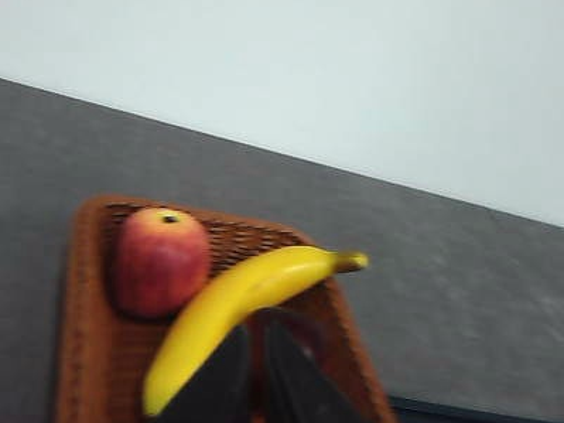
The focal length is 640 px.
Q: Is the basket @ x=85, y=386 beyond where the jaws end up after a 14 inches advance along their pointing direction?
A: No.
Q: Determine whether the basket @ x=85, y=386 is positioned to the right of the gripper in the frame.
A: No.
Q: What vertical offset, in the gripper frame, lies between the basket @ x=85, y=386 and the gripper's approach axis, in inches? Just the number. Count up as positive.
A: -5.5
